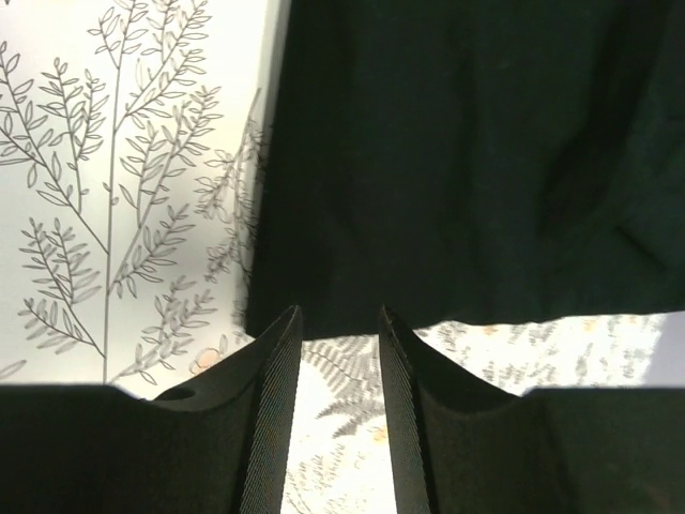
Operator: In this image, which is closer: the spot at pixel (246, 334) or the spot at pixel (554, 251)?
Robot: The spot at pixel (246, 334)
Operator: Need depth of the spot at pixel (371, 242) from the camera.
Robot: 196 millimetres
Operator: Check if the spot at pixel (219, 353) is closer to camera than the spot at pixel (25, 185).
Robot: Nope
Operator: From the camera, how far is the spot at pixel (80, 141)?
Robot: 136 millimetres
